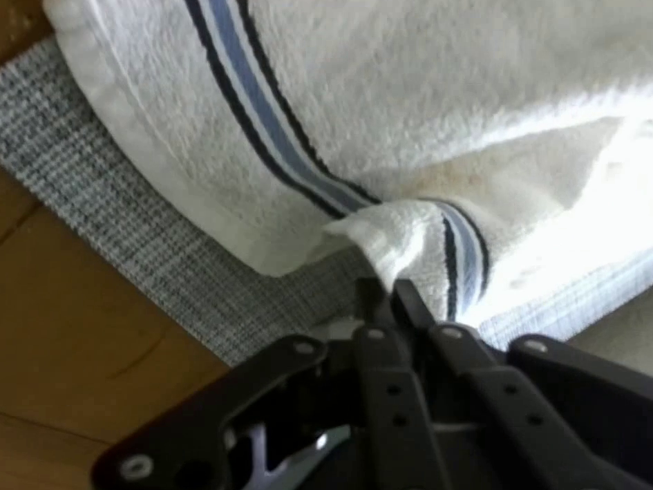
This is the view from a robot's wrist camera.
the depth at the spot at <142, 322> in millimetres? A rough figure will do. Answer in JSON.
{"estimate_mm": 203}
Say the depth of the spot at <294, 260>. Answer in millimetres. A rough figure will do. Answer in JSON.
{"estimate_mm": 207}
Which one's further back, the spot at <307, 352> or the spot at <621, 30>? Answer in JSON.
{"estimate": "spot at <621, 30>"}
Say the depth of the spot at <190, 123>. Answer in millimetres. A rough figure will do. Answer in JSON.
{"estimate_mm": 158}
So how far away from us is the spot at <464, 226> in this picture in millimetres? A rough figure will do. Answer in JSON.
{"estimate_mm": 178}
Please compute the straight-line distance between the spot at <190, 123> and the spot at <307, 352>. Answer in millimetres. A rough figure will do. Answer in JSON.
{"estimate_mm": 85}
